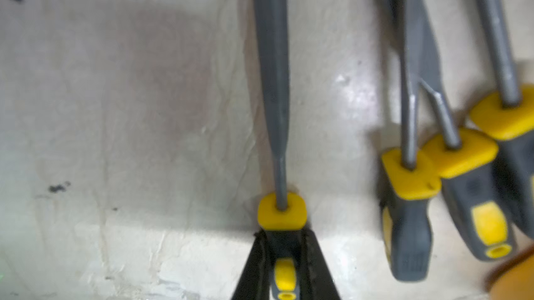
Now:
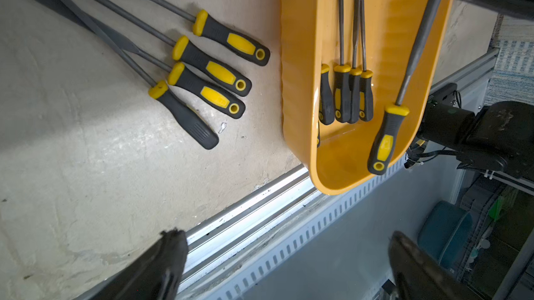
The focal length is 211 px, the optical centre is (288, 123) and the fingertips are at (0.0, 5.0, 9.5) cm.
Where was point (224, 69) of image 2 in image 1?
out of view
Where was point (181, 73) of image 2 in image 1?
[479, 165]
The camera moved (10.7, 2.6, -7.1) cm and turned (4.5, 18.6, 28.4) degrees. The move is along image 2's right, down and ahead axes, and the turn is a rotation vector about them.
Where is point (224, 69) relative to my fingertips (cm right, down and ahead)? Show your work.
Match in image 1: out of view, so can't triangulate
Estimated depth ≈ 15.6 cm
Right of the camera ≈ -4.8 cm
Down from the camera ≈ -3.7 cm
Offset = (right, down, depth) - fingertips = (-4.8, -3.7, 15.6) - (0.0, 5.0, 9.5) = (-4.8, -8.7, 6.1) cm
Between the fingers? no
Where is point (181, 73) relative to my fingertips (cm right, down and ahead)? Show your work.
Match in image 1: (479, 165)
Lens distortion: small
Without the rotation = (479, 165) rotated by (-4.5, -18.6, -28.4) degrees = (383, 109)
Parallax in x = 383 - 181 = 202 px
Pixels from centre = 383 - 288 = 95 px
Depth = (focal length · move right - pixels from centre · move ahead) / parallax = (211 · 10.7 - 95 · (-7.1)) / 202 = (2257.7 - (-674.5)) / 202 = 2932.2 / 202 = 14.5 cm
Right of the camera ≈ -7.4 cm
Down from the camera ≈ -3.2 cm
Offset = (right, down, depth) - fingertips = (-7.4, -3.2, 14.5) - (0.0, 5.0, 9.5) = (-7.4, -8.2, 5.0) cm
Between the fingers? no
